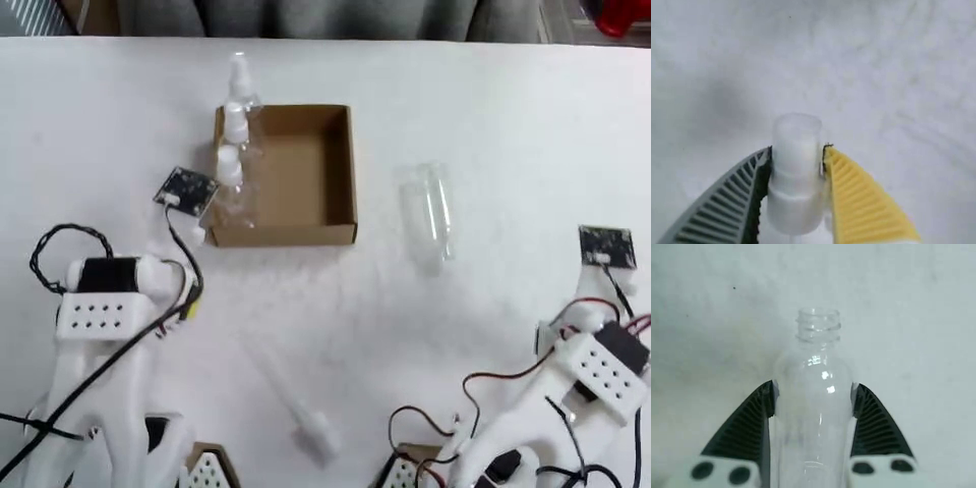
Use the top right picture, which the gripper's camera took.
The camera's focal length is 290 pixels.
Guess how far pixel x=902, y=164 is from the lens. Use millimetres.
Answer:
Around 204 mm
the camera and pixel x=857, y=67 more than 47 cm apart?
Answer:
No
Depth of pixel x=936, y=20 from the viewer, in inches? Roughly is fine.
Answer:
Around 7 in
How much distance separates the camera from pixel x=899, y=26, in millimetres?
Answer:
Around 185 mm
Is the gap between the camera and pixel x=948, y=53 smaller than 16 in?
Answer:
Yes
